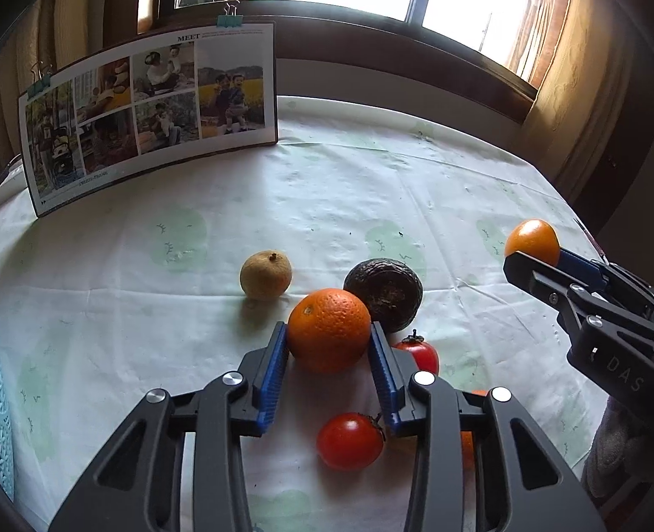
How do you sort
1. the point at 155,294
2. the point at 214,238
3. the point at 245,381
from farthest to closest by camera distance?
1. the point at 214,238
2. the point at 155,294
3. the point at 245,381

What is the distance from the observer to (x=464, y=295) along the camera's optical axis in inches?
6.51

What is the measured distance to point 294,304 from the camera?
0.142 metres

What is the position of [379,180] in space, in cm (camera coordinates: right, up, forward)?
(5.0, 8.1, 23.7)

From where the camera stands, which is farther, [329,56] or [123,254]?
[329,56]

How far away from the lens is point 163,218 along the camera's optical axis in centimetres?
16.6

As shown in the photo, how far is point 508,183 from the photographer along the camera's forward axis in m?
0.321

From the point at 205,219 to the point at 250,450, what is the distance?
151mm

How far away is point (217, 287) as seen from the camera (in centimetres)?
14.0

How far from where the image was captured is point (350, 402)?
0.369 feet

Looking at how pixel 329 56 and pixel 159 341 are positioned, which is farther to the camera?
pixel 329 56

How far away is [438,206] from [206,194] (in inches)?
8.14

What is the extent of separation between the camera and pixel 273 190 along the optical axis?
0.202 metres

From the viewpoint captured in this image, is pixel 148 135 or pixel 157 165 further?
pixel 157 165

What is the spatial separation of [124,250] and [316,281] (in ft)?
0.451

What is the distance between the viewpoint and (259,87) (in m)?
0.214

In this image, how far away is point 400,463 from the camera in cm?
9.4

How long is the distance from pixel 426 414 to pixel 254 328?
0.310ft

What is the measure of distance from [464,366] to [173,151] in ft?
0.972

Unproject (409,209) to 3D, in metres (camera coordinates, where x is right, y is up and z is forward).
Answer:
(0.072, 0.050, 0.216)

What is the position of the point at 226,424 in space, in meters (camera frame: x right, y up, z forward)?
(-0.026, -0.042, 0.056)

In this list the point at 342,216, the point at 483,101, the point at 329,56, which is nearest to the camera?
the point at 342,216

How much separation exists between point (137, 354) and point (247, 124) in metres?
0.228
